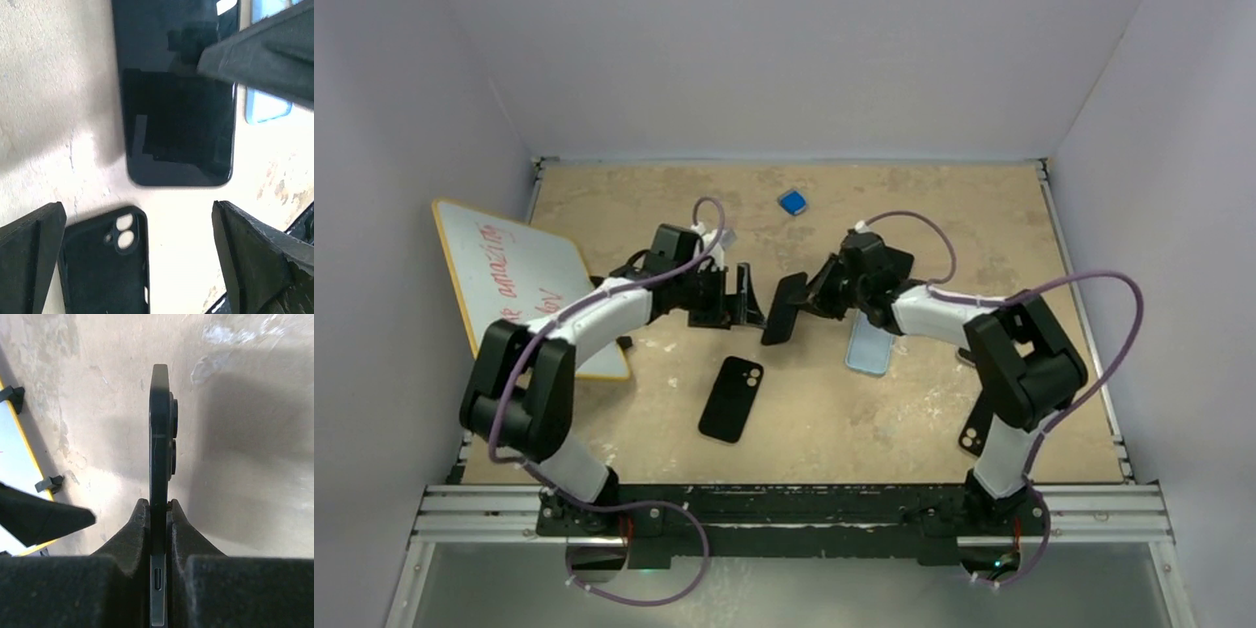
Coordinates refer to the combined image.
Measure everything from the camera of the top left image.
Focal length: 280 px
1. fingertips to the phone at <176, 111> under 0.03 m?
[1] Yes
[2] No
2
